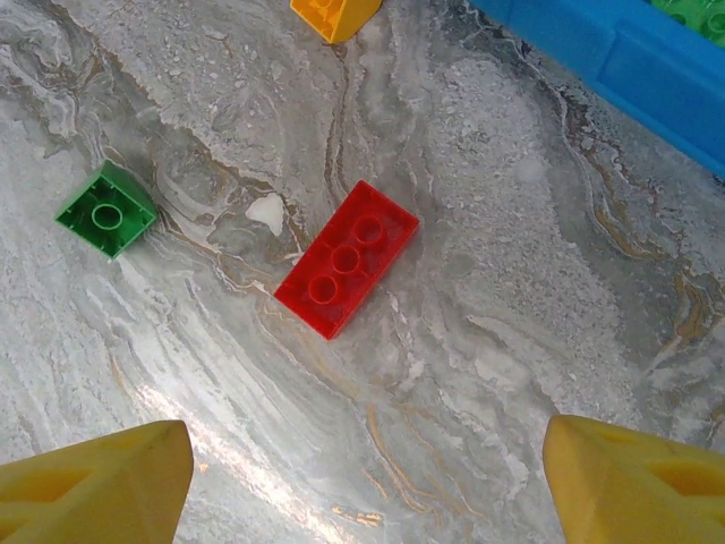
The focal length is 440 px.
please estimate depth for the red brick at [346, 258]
Roughly 19.2 cm from the viewpoint.
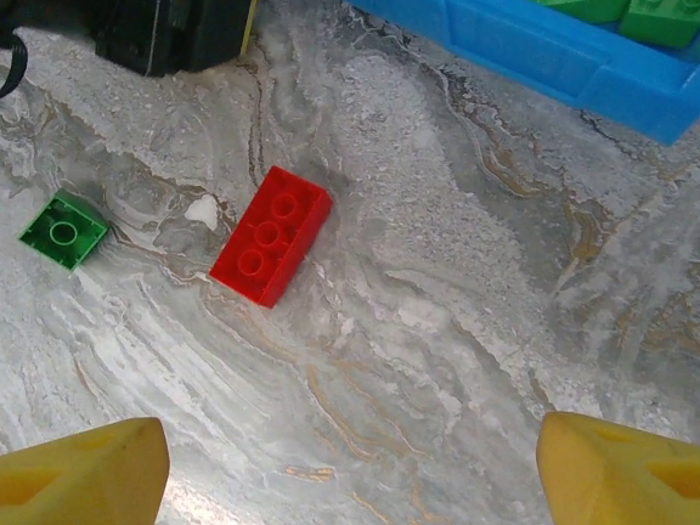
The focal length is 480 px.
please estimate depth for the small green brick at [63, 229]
Roughly 26.1 cm from the viewpoint.
